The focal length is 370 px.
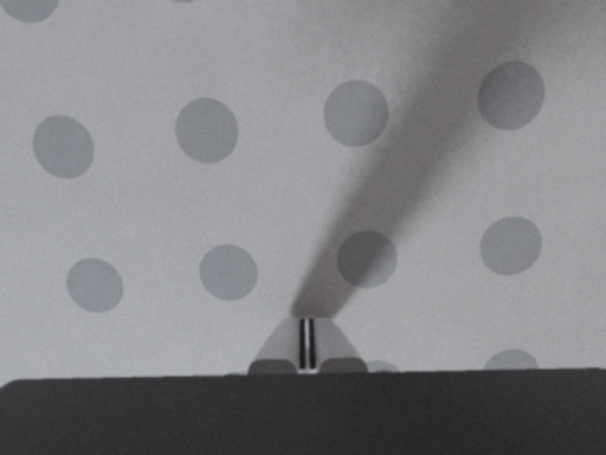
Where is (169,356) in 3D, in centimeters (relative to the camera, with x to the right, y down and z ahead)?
(-5.6, 5.4, 15.5)

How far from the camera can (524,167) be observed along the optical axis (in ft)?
0.445

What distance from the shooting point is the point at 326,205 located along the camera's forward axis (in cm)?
14.0

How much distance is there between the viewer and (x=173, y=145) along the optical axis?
138mm

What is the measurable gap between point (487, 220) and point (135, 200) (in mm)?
134

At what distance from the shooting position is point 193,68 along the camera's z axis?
132mm

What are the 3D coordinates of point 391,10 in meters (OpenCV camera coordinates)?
(0.030, -0.074, 0.127)

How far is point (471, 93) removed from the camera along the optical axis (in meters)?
0.131

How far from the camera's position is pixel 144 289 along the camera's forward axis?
0.149 meters

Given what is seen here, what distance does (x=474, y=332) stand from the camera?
0.489 ft

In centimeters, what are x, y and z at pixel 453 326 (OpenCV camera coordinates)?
(6.1, 4.0, 14.9)

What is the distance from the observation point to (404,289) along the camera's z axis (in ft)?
0.480

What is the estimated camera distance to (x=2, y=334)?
15.5cm
